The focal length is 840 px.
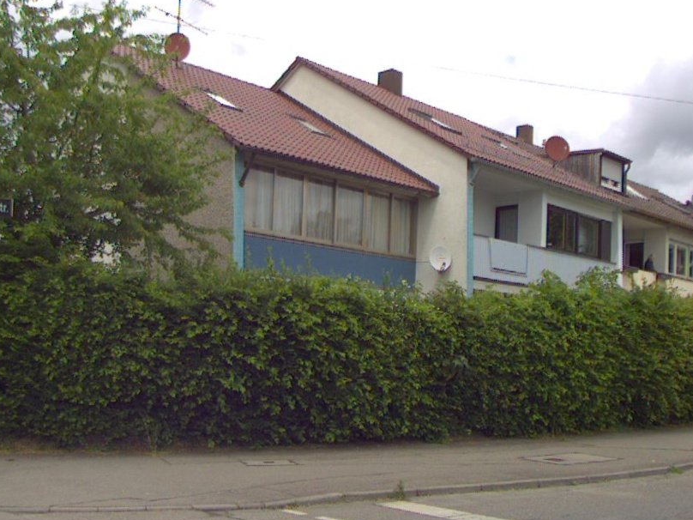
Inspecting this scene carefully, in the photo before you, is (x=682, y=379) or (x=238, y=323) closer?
(x=238, y=323)

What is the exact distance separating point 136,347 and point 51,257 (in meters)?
1.88

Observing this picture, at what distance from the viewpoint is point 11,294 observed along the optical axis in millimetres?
12104

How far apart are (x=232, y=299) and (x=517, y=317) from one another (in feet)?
18.6

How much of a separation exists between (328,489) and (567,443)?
21.7 ft

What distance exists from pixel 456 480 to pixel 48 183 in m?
7.54

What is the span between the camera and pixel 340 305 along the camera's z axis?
13754 millimetres

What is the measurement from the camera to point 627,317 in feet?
57.5

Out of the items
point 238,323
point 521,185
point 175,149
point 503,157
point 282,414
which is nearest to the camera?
point 238,323

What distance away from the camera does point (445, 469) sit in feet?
37.1

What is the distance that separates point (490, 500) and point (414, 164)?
1561 centimetres

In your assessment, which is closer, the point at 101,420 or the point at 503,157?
the point at 101,420

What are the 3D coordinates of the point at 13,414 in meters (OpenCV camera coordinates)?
(-5.18, 2.28, 12.47)

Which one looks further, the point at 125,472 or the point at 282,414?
the point at 282,414

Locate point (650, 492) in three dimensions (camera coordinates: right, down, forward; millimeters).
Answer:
(3572, 2675, 10427)

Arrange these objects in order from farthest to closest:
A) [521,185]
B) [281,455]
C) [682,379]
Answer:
[521,185], [682,379], [281,455]

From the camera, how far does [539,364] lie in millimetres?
16164

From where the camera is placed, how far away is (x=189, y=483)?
9.68m

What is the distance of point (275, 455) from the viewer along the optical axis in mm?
12109

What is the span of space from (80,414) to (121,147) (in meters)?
4.25

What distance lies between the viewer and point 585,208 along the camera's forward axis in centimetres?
2886

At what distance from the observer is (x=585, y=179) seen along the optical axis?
3027cm

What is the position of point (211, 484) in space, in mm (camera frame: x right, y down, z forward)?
(-1586, 2516, 9612)
